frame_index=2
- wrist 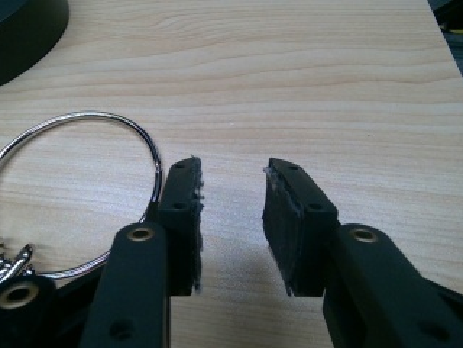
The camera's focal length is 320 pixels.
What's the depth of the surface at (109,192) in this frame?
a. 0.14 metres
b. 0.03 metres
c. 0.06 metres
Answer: a
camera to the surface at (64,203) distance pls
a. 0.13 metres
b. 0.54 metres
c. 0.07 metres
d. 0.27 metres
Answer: a
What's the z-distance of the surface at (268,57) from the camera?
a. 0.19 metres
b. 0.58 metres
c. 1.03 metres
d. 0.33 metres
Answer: a
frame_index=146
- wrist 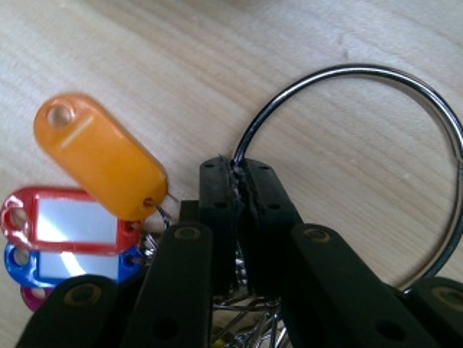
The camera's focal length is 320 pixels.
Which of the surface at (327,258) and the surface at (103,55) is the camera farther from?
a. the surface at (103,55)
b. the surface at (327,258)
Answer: a
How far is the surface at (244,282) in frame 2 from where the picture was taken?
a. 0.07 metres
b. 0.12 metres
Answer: b
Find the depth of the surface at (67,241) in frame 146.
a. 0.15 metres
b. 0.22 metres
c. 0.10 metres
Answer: c
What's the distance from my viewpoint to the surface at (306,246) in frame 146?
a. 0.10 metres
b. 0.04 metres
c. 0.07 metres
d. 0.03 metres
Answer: c
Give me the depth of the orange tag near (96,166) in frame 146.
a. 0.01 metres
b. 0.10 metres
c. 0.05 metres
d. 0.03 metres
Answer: b
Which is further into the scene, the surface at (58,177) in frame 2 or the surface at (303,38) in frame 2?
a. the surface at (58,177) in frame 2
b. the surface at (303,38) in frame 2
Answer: b
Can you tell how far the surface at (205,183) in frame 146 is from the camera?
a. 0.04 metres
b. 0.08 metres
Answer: b
